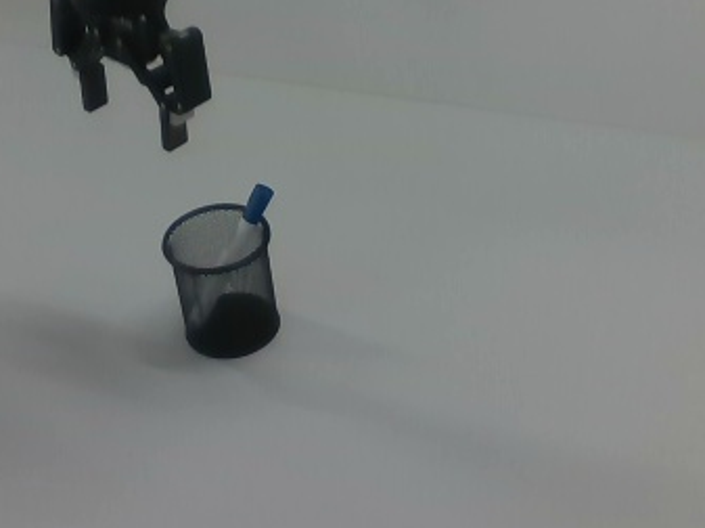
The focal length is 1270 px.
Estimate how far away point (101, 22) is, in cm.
94.7
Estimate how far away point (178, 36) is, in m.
0.903
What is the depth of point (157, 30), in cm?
91.9
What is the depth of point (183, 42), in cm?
90.3
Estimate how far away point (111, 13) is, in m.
0.902
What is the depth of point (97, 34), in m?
0.944
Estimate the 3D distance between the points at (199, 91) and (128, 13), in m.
0.078
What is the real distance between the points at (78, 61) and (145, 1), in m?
0.112
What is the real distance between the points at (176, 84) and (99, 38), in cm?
7.8
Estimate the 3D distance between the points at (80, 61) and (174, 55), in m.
0.118
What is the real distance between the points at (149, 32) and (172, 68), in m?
0.032
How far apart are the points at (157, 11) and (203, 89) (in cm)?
6.5
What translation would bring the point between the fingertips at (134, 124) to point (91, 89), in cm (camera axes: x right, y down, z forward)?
-3.6, -2.8, 1.2
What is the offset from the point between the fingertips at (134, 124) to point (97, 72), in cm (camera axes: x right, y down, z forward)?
-3.1, -4.2, 1.0
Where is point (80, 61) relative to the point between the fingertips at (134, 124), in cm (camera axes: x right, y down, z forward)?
-4.2, -4.9, -0.8
